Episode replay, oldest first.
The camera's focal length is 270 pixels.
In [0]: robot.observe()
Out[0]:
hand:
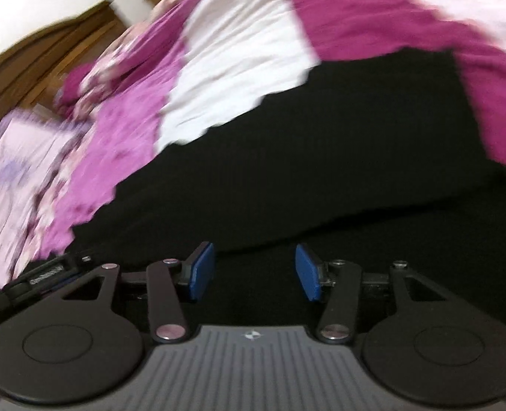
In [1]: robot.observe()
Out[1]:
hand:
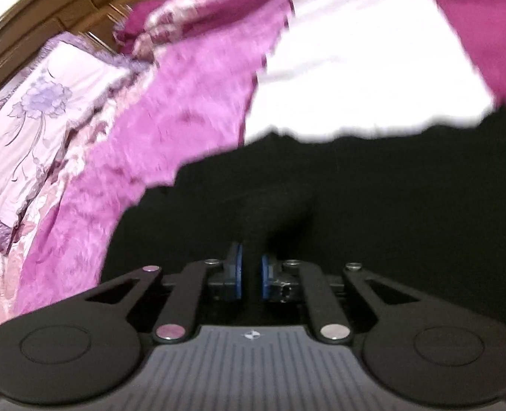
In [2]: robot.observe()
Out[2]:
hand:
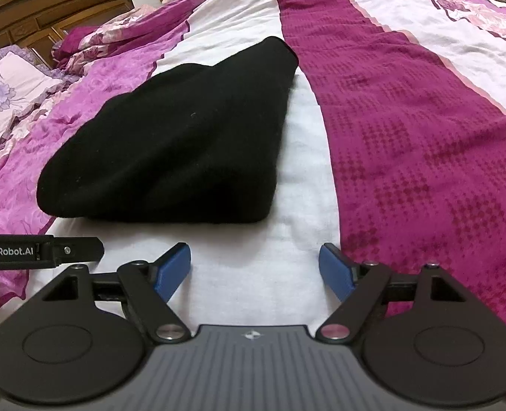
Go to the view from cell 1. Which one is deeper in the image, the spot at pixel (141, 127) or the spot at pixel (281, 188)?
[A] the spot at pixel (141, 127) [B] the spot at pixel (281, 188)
[A] the spot at pixel (141, 127)
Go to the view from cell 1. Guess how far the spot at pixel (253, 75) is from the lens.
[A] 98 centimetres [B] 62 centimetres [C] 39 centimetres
[C] 39 centimetres
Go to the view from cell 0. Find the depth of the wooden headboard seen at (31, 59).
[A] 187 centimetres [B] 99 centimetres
[B] 99 centimetres
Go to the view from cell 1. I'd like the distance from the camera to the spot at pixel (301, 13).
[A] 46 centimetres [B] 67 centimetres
[A] 46 centimetres
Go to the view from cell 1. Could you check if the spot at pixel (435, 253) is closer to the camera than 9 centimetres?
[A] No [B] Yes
[A] No
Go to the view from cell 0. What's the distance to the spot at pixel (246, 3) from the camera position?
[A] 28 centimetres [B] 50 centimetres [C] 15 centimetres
[B] 50 centimetres
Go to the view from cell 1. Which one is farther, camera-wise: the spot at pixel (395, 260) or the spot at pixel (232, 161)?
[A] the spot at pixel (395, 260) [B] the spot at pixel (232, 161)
[B] the spot at pixel (232, 161)
